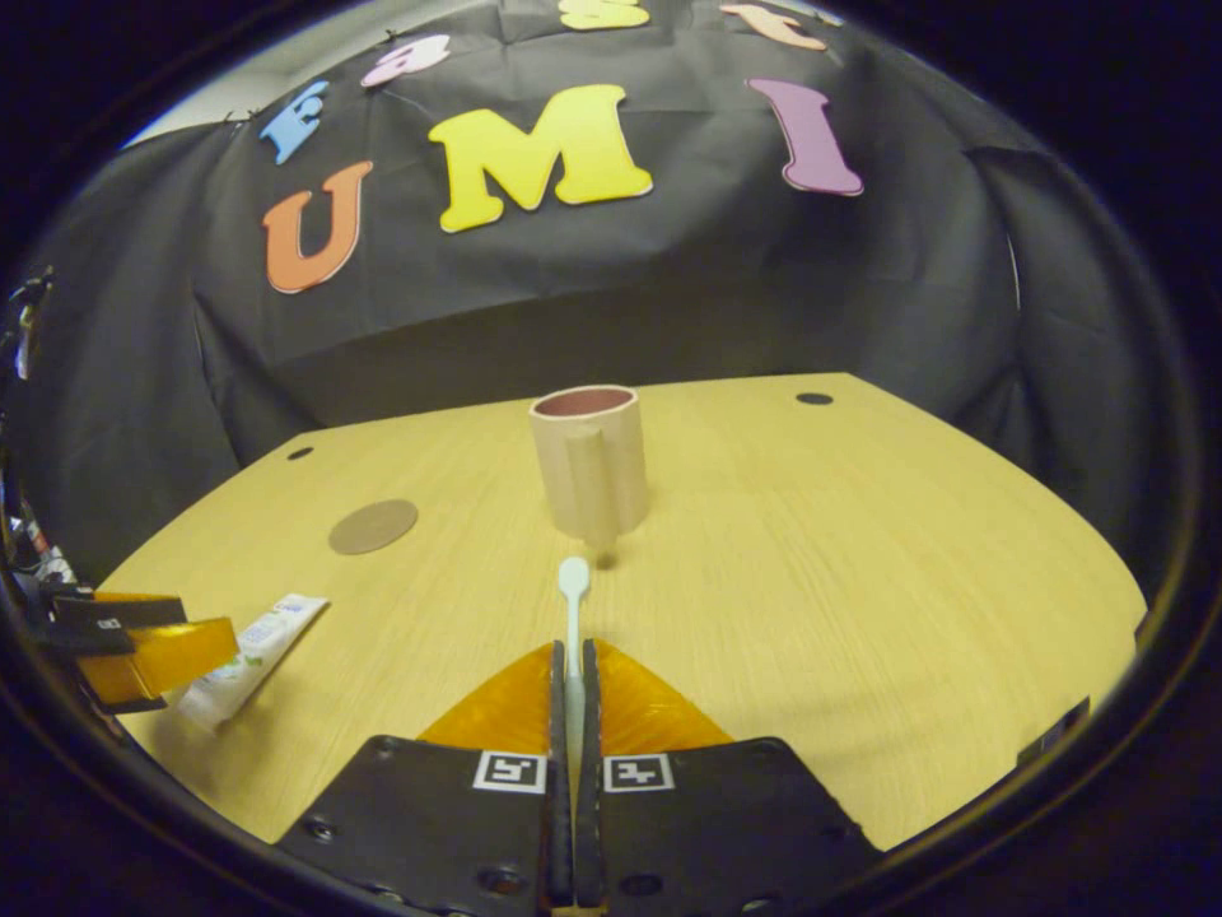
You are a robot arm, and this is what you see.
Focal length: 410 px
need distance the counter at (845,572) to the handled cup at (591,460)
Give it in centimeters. 18.5 cm
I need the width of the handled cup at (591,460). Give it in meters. 0.074 m
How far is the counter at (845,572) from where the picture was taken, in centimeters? 21.5 cm
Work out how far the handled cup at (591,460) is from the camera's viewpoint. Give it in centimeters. 24.1 cm
